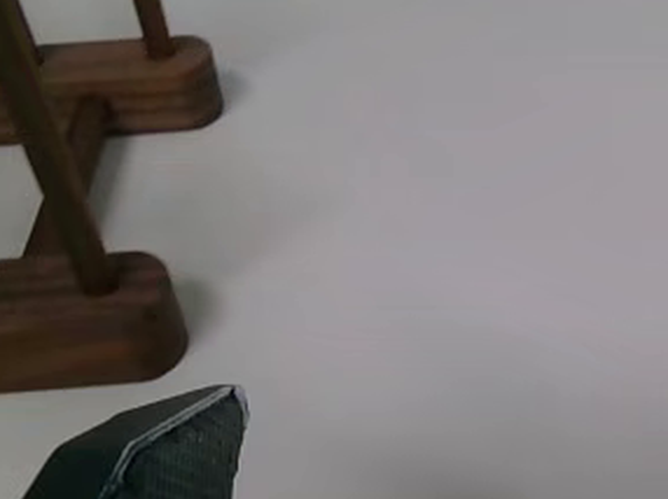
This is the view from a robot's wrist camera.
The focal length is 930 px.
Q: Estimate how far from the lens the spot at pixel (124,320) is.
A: Roughly 20.4 cm.
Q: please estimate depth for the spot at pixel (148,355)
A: Around 20.8 cm.
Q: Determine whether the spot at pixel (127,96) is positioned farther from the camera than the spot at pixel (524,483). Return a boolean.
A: True
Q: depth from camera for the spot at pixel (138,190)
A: The spot at pixel (138,190) sits about 26.8 cm away.
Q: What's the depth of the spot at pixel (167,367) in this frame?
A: That's 21.1 cm.
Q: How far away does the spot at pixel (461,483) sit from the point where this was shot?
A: About 16.6 cm.
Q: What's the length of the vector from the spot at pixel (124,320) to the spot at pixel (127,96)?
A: About 10.1 cm, straight-line.
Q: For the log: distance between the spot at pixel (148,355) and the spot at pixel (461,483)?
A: Looks like 7.8 cm.
